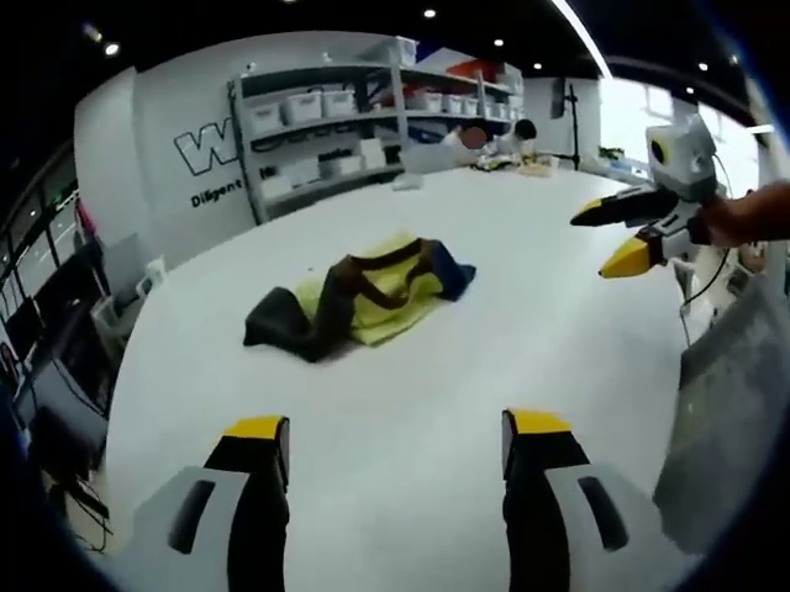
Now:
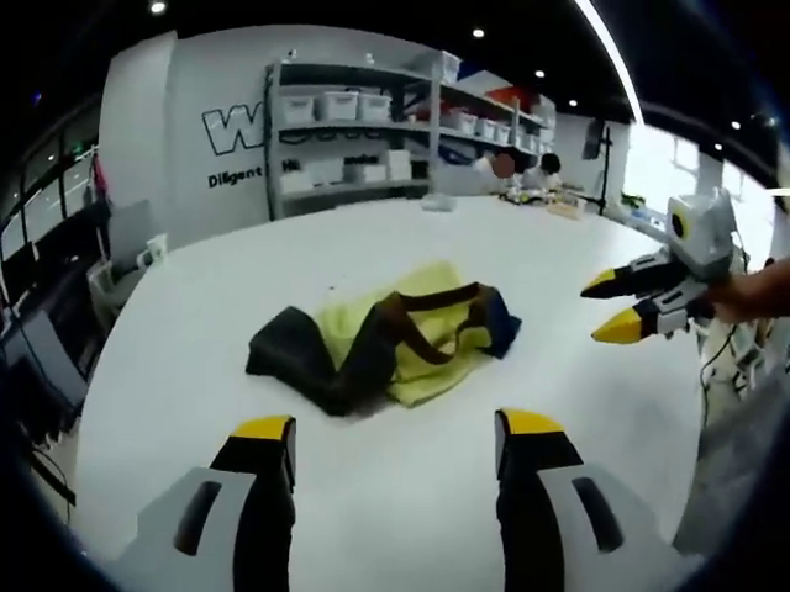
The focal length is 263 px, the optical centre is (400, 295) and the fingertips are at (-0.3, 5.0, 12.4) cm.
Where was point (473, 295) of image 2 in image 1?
[419, 249]
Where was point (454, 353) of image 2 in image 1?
[407, 298]
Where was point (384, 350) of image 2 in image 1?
[343, 302]
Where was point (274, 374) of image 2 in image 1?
[266, 341]
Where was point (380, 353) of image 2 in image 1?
[340, 305]
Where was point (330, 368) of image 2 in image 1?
[306, 325]
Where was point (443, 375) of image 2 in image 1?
[401, 318]
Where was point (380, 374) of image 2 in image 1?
[341, 321]
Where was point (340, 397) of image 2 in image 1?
[313, 344]
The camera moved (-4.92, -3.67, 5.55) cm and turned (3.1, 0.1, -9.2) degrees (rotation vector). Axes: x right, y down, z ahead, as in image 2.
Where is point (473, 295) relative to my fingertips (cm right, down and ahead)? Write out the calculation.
Same point in image 1: (419, 249)
Lens distortion: small
Without the rotation = (419, 249) rotated by (-3.1, -0.1, 9.2) degrees = (424, 267)
Shift in x = 424 - 473 = -49 px
Pixels from centre = 424 - 400 = 24 px
Depth = (focal length * move right - pixels from centre * move ahead) / shift = (263 * (-4.92) - 24 * 5.55) / (-49) = (-1293.96 - 133.2) / (-49) = -1427.16 / (-49) = 29.1 cm
Right of the camera ~ 8.3 cm
Down from the camera ~ 0.0 cm
Offset = (right, down, depth) - fingertips = (8.3, 0.0, 29.1) - (-0.3, 5.0, 12.4) = (8.6, -5.0, 16.7) cm
Would closing now pinch that exact spot? no
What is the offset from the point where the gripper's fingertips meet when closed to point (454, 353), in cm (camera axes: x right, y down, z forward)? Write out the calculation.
Same point in image 1: (407, 298)
Lens distortion: small
Without the rotation = (407, 298) rotated by (-3.1, -0.1, 9.2) degrees = (405, 313)
Shift in x = 405 - 454 = -49 px
Pixels from centre = 405 - 400 = 5 px
Depth = (focal length * move right - pixels from centre * move ahead) / shift = (263 * (-4.92) - 5 * 5.55) / (-49) = (-1293.96 - 27.75) / (-49) = -1321.71 / (-49) = 27.0 cm
Right of the camera ~ 5.8 cm
Down from the camera ~ 6.1 cm
Offset = (right, down, depth) - fingertips = (5.8, 6.1, 27.0) - (-0.3, 5.0, 12.4) = (6.1, 1.1, 14.6) cm
Would closing now pinch that exact spot? no
